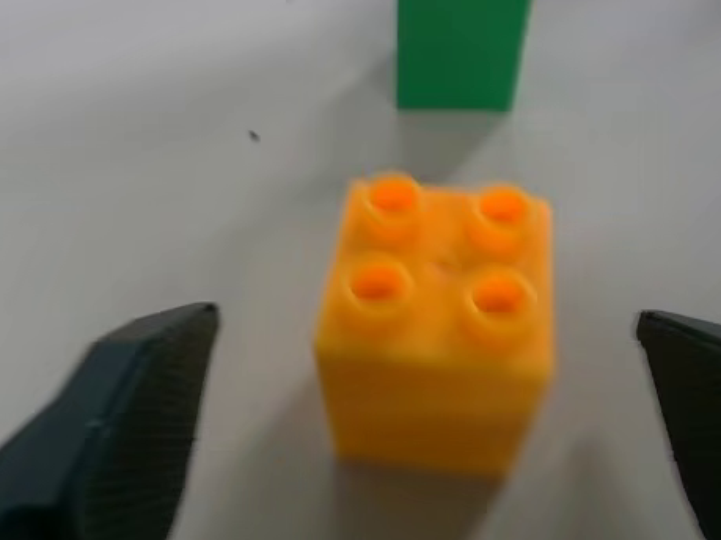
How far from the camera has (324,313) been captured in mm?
88

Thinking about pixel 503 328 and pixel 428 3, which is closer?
pixel 503 328

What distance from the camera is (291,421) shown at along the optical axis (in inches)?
4.50

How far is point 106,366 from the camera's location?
0.07 metres

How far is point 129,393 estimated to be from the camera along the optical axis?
0.224ft

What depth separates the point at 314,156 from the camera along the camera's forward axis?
0.17 meters

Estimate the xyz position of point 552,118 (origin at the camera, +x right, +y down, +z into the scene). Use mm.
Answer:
(54, -43, 174)

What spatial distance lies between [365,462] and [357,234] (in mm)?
42

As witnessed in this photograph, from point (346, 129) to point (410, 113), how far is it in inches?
0.74

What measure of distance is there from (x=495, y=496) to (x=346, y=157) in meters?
0.10

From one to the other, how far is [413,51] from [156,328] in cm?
10.8

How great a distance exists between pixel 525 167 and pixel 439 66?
0.114ft

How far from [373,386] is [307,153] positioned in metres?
0.09

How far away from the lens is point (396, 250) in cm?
9.4

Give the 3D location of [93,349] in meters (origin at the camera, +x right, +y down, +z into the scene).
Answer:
(-0.032, 0.010, 0.075)

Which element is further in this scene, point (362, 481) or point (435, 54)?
point (435, 54)

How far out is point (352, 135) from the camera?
173mm

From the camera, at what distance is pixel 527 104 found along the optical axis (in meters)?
0.18

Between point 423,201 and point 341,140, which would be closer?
point 423,201

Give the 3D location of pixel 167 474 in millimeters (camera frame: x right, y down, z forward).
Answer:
(-24, 26, 78)

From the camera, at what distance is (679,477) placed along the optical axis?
0.09 m
